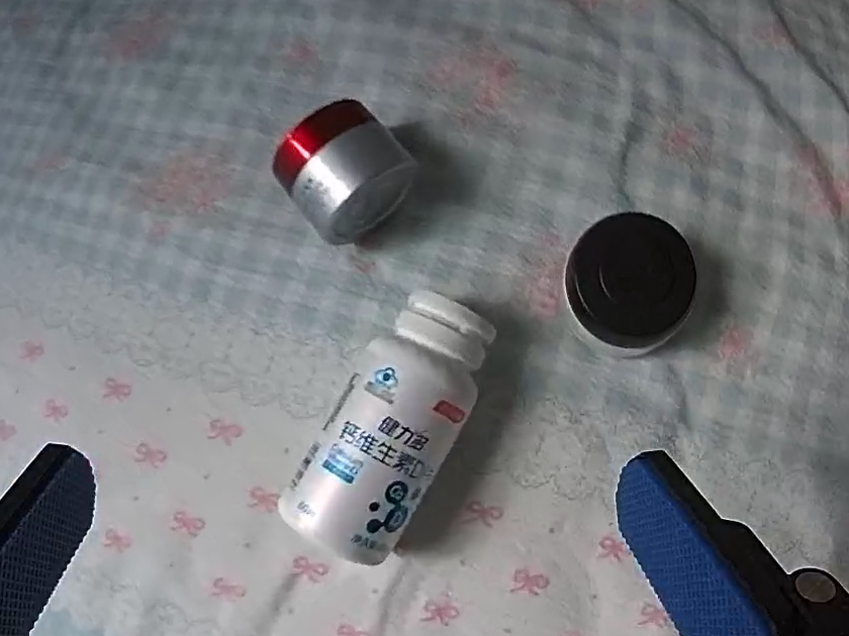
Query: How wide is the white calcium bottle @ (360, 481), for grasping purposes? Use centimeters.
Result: 4.6cm
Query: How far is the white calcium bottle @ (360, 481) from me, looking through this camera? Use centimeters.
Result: 21.6cm
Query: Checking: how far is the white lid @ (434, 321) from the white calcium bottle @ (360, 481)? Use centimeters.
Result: 6.6cm
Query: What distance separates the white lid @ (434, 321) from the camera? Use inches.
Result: 9.2in
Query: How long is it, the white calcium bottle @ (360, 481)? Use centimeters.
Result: 10.4cm
